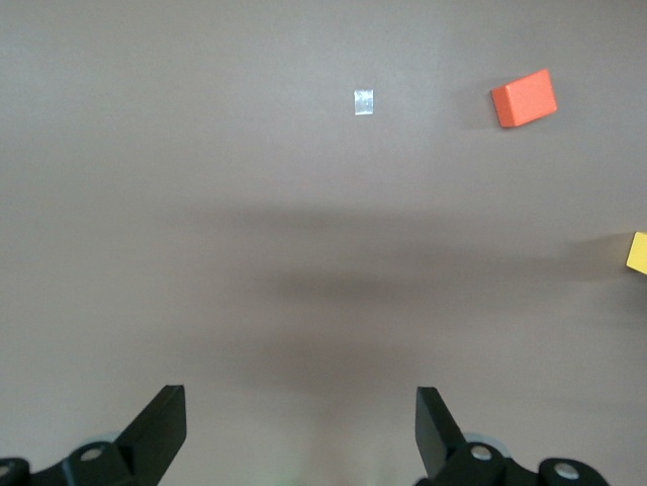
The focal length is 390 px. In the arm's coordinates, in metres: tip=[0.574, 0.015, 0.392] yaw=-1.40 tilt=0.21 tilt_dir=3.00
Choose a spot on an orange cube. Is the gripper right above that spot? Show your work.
Orange cube: at (524, 100)
Spot straight below the gripper: (337, 210)
Error right in the picture ~ 0.222 m
Error up in the picture ~ 0.135 m
Picture right, in the arm's axes = (cos(yaw), sin(yaw)) = (cos(-1.40), sin(-1.40)) = (0.170, -0.985)
Picture up, in the arm's axes = (-sin(yaw), cos(yaw)) = (0.985, 0.170)
Move = error right * picture right + error up * picture up = 0.222 * (0.170, -0.985) + 0.135 * (0.985, 0.170) = (0.171, -0.196) m
Target = tip + move = (0.574, 0.015) + (0.171, -0.196) = (0.745, -0.181) m
Distance to move = sqrt(0.171**2 + (-0.196)**2) = 0.260 m
Lined up (within 0.02 m)? 0.260 >= 0.02, so no
